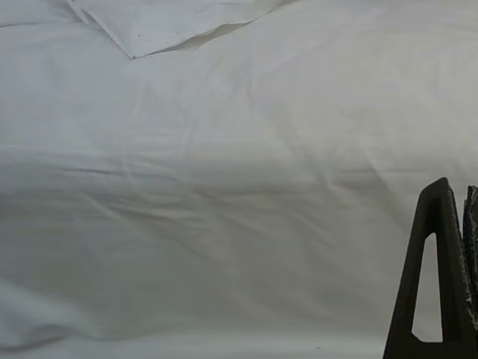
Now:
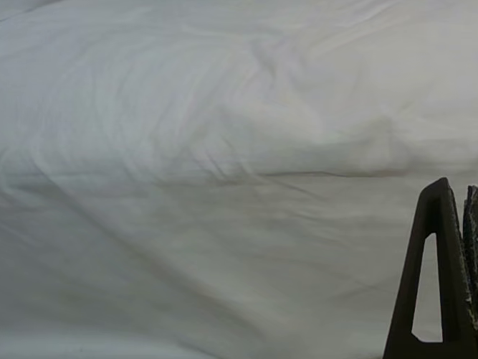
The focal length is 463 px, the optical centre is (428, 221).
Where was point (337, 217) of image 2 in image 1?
out of view
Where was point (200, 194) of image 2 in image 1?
out of view
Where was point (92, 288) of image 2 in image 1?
[362, 287]
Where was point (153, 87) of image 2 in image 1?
[463, 87]
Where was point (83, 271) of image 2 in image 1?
[364, 269]
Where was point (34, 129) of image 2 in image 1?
[360, 127]
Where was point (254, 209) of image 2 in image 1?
out of view
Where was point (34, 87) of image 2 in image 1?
[345, 86]
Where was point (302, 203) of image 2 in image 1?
out of view
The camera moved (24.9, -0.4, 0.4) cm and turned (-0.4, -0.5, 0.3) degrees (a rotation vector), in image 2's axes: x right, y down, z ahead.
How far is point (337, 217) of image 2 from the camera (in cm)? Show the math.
In image 1: out of view, so can't triangulate
Depth ≈ 36.5 cm
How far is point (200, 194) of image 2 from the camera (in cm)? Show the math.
In image 1: out of view, so can't triangulate
Depth ≈ 35.2 cm
